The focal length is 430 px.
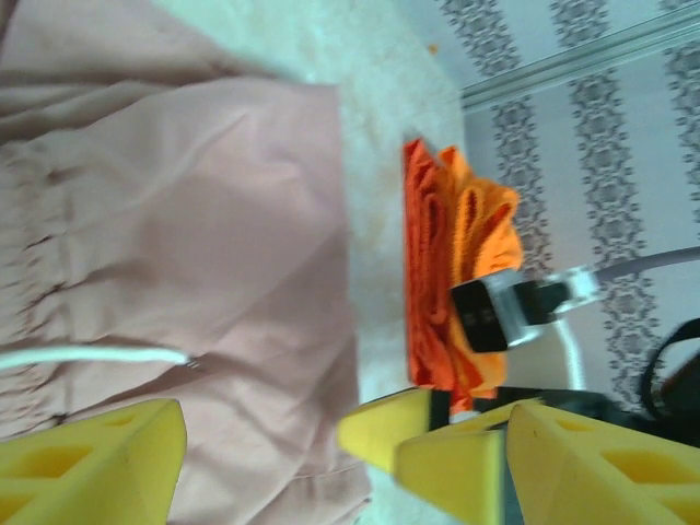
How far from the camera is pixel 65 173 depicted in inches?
6.71

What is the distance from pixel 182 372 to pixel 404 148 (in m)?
0.405

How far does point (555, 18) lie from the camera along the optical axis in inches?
25.66

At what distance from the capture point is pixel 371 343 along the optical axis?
0.406 metres

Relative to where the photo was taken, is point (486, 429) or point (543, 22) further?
point (543, 22)

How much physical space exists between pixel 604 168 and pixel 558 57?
211 millimetres

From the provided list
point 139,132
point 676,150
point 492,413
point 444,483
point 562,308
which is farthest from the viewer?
point 676,150

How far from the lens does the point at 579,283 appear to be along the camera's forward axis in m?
0.221

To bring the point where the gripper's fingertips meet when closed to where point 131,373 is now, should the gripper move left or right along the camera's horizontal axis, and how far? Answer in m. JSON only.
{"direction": "left", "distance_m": 0.090}

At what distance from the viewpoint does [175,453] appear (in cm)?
9.1

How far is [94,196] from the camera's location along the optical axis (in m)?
0.177

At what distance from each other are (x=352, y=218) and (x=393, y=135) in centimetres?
15.9

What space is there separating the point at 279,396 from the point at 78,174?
15.5cm

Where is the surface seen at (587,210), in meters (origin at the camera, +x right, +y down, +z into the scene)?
(0.401, -0.091, 0.698)

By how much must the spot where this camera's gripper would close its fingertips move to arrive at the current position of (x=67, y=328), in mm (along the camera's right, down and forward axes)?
(-105, -11, 68)

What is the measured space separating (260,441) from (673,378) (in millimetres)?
211

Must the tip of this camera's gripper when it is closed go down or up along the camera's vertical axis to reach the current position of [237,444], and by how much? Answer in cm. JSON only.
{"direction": "down", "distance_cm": 5.7}

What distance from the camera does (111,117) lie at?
0.188 meters

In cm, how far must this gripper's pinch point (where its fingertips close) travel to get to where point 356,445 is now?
16.0

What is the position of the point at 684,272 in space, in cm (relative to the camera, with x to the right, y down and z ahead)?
(49.2, 1.0, 61.3)

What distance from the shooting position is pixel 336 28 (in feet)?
1.406

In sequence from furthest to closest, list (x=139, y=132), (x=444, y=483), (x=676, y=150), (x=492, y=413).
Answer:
(x=676, y=150) > (x=139, y=132) > (x=492, y=413) > (x=444, y=483)

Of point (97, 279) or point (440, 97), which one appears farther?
point (440, 97)

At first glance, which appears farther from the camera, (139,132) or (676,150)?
(676,150)

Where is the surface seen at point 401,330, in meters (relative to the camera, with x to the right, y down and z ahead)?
(0.063, 0.069, 0.461)

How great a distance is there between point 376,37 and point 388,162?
15.5 cm

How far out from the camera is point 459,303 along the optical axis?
0.830 feet
